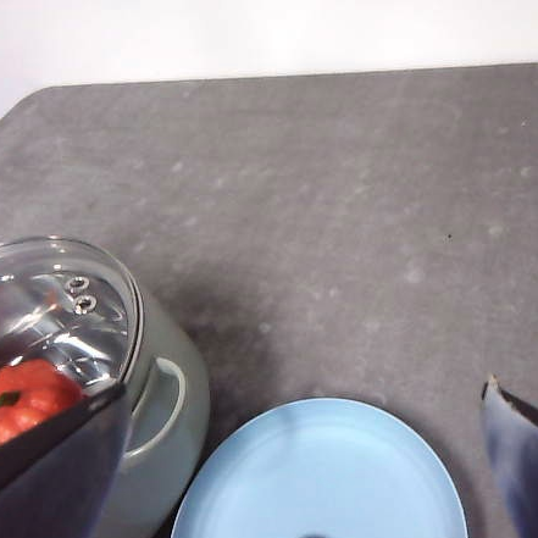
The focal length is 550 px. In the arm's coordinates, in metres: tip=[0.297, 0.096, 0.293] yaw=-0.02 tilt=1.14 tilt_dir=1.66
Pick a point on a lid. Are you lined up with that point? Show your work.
Lid: at (22, 306)
Spot straight below the gripper: below the image
Error right in the image ≈ -0.274 m
Error up in the image ≈ 0.225 m
Image right, in the arm's axes = (cos(yaw), sin(yaw)) = (cos(-0.02), sin(-0.02)) = (1.000, -0.020)
Image up, in the arm's axes = (-sin(yaw), cos(yaw)) = (0.020, 1.000)
Move = error right × image right + error up × image up = -0.274 × (1.000, -0.020) + 0.225 × (0.020, 1.000) = (-0.270, 0.230) m
Goal = tip + move = (0.297, 0.096) + (-0.270, 0.230) = (0.027, 0.326) m
Distance to move = √((-0.270)² + 0.230²) = 0.355 m
Lined up (within 0.02 m)? 0.355 ≥ 0.02, so no
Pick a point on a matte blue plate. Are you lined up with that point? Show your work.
Matte blue plate: at (321, 500)
Spot straight below the gripper: below the image
Error right in the image ≈ -0.045 m
Error up in the image ≈ 0.086 m
Image right, in the arm's axes = (cos(yaw), sin(yaw)) = (cos(-0.02), sin(-0.02)) = (1.000, -0.020)
Image up, in the arm's axes = (-sin(yaw), cos(yaw)) = (0.020, 1.000)
Move = error right × image right + error up × image up = -0.045 × (1.000, -0.020) + 0.086 × (0.020, 1.000) = (-0.043, 0.087) m
Goal = tip + move = (0.297, 0.096) + (-0.043, 0.087) = (0.254, 0.183) m
Distance to move = √((-0.043)² + 0.087²) = 0.097 m
Lined up (within 0.02 m)? 0.097 ≥ 0.02, so no
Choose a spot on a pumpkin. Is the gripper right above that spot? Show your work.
Pumpkin: at (20, 404)
Spot straight below the gripper: below the image
Error right in the image ≈ -0.239 m
Error up in the image ≈ 0.130 m
Image right, in the arm's axes = (cos(yaw), sin(yaw)) = (cos(-0.02), sin(-0.02)) = (1.000, -0.020)
Image up, in the arm's axes = (-sin(yaw), cos(yaw)) = (0.020, 1.000)
Move = error right × image right + error up × image up = -0.239 × (1.000, -0.020) + 0.130 × (0.020, 1.000) = (-0.236, 0.135) m
Goal = tip + move = (0.297, 0.096) + (-0.236, 0.135) = (0.061, 0.231) m
Distance to move = √((-0.236)² + 0.135²) = 0.272 m
Lined up (within 0.02 m)? 0.272 ≥ 0.02, so no
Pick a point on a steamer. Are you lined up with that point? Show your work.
Steamer: at (156, 421)
Spot straight below the gripper: below the image
Error right in the image ≈ -0.133 m
Error up in the image ≈ 0.105 m
Image right, in the arm's axes = (cos(yaw), sin(yaw)) = (cos(-0.02), sin(-0.02)) = (1.000, -0.020)
Image up, in the arm's axes = (-sin(yaw), cos(yaw)) = (0.020, 1.000)
Move = error right × image right + error up × image up = -0.133 × (1.000, -0.020) + 0.105 × (0.020, 1.000) = (-0.131, 0.108) m
Goal = tip + move = (0.297, 0.096) + (-0.131, 0.108) = (0.166, 0.204) m
Distance to move = √((-0.131)² + 0.108²) = 0.170 m
Lined up (within 0.02 m)? 0.170 ≥ 0.02, so no
